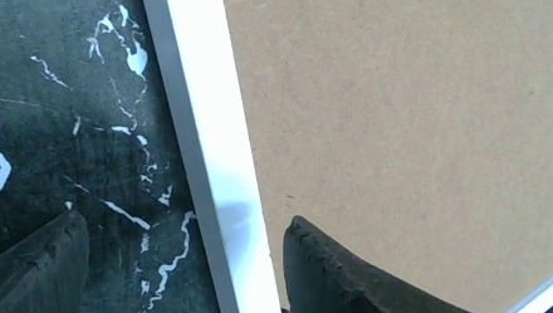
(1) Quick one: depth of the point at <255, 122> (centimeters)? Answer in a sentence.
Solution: The camera is 16cm from the point at <255, 122>.
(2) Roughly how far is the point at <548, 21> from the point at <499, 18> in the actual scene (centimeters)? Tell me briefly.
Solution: Looks like 3cm.
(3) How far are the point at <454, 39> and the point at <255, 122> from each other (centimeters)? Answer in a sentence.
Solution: I get 9cm.
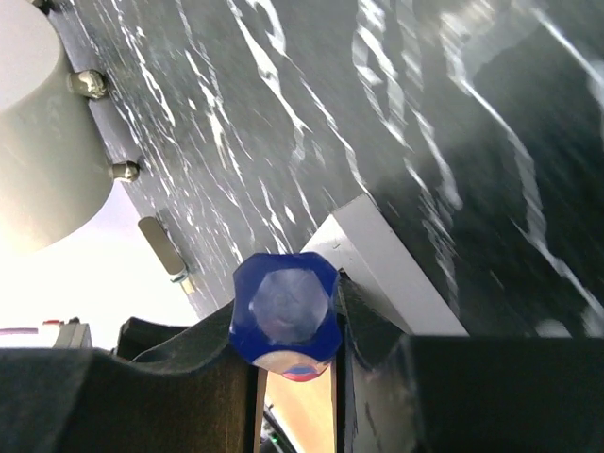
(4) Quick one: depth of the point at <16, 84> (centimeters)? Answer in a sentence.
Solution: The camera is 35cm from the point at <16, 84>.
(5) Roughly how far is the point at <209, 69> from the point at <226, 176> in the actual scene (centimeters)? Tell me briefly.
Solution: Looks like 7cm.
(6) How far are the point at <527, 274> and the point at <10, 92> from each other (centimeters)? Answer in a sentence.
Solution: I get 40cm.
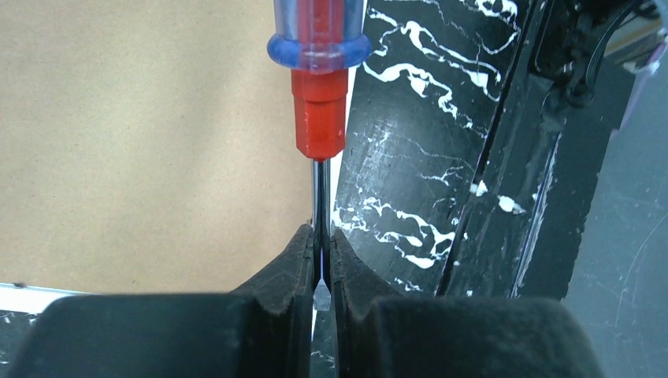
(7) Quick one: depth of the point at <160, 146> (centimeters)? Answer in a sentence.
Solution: The camera is 26cm from the point at <160, 146>.
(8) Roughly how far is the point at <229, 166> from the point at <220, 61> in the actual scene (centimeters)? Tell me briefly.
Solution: Looks like 8cm.
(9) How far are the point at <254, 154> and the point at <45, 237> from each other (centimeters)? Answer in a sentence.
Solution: I get 16cm.
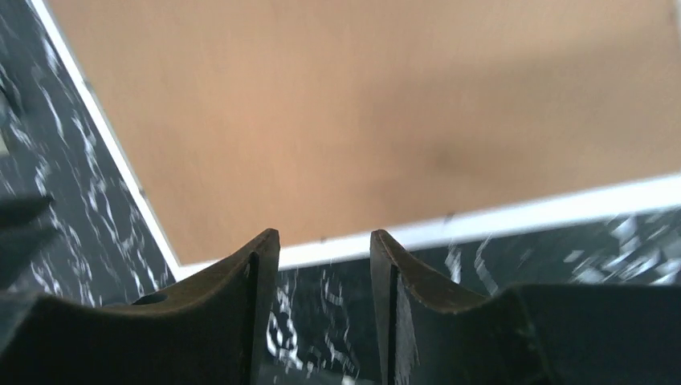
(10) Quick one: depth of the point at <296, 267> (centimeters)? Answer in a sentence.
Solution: The camera is 31cm from the point at <296, 267>.
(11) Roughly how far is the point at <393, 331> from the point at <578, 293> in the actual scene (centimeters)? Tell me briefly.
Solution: Looks like 7cm.
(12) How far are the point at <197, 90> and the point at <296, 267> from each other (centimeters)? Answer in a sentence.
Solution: I get 17cm.
